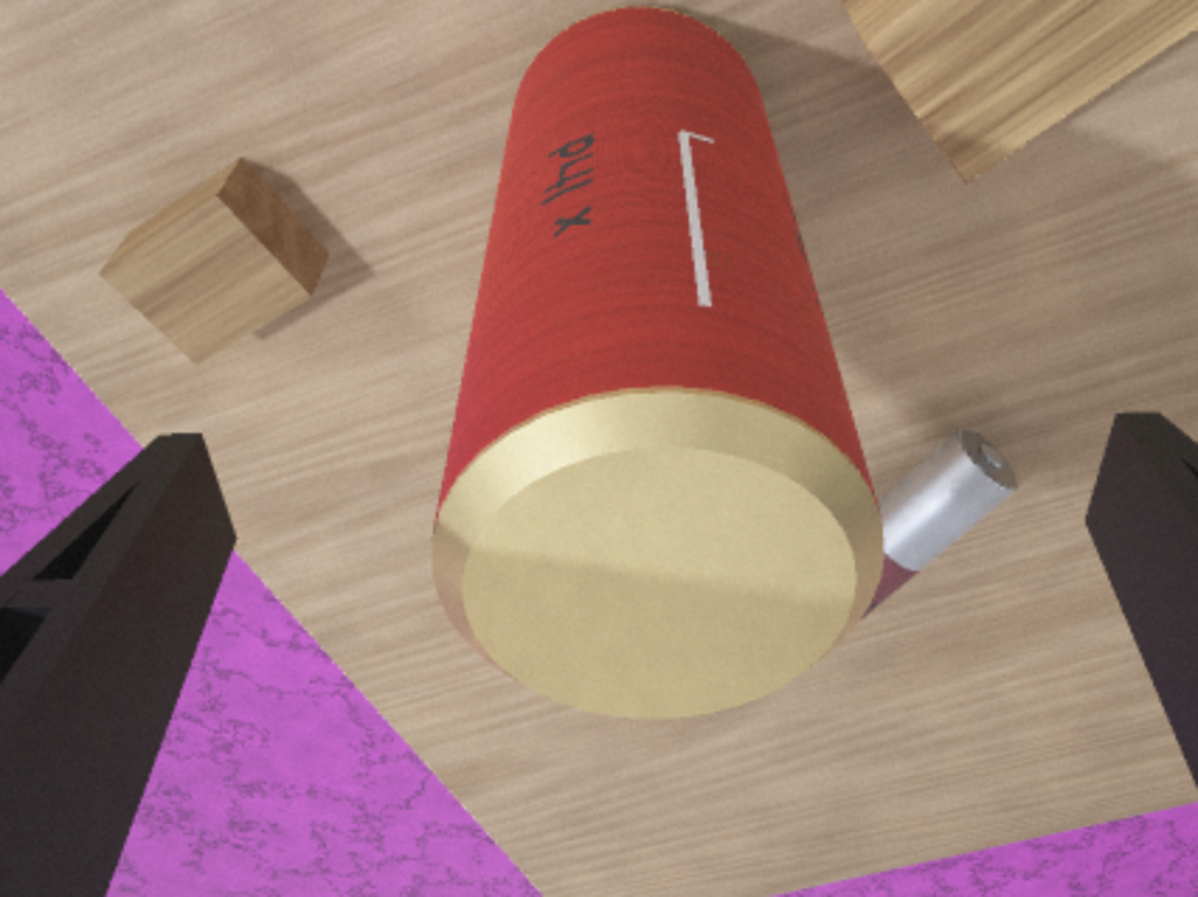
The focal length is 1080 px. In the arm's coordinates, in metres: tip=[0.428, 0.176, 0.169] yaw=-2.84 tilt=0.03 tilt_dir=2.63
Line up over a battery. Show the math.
Battery: pixel (940, 504)
Spot straight below the gripper: (638, 100)
Offset right in the image ≈ 0.074 m
Offset up in the image ≈ -0.103 m
Image right, in the arm's axes = (cos(yaw), sin(yaw)) = (cos(-2.84), sin(-2.84)) = (-0.955, -0.297)
Image up, in the arm's axes = (-sin(yaw), cos(yaw)) = (0.297, -0.955)
Move = offset right · image right + offset up · image up = 0.074 · (-0.955, -0.297) + (-0.103) · (0.297, -0.955) = (-0.101, 0.076) m
Goal = tip + move = (0.428, 0.176) + (-0.101, 0.076) = (0.327, 0.252) m
Length of the move = √((-0.101)² + 0.076²) = 0.126 m
Lined up before the move (within 0.02 m)? 0.126 ≥ 0.02, so no
